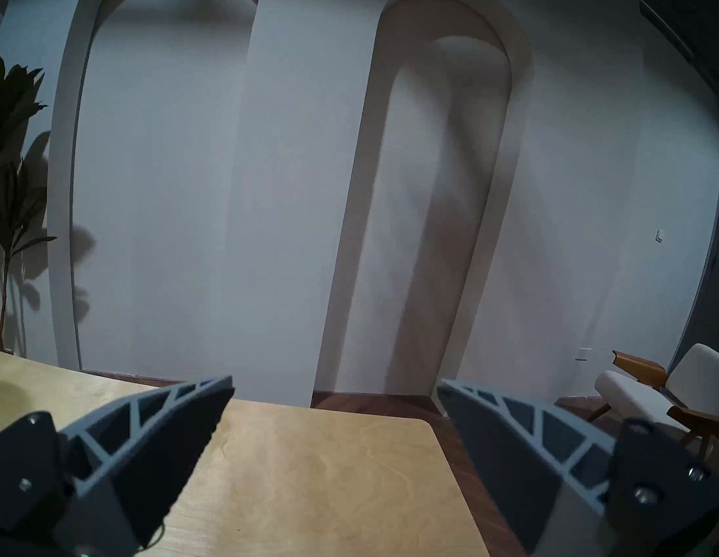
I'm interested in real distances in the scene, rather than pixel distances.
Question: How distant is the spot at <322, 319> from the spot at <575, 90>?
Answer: 1.83m

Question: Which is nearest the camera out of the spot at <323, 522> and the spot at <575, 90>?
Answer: The spot at <323, 522>

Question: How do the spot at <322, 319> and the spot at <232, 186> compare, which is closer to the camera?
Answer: The spot at <232, 186>

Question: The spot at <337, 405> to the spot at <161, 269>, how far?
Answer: 1.21m

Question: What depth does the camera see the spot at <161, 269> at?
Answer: 1.46m

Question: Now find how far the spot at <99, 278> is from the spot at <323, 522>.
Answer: 1.67m

